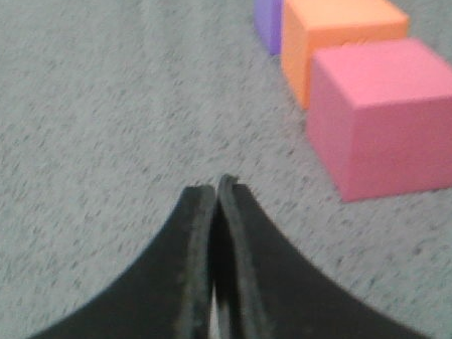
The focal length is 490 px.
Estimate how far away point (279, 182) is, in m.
0.262
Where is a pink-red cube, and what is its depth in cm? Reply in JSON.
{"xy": [391, 116], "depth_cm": 22.1}
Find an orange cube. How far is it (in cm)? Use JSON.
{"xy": [324, 17], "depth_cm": 29.9}
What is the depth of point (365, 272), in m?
0.212
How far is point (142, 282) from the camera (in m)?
0.075
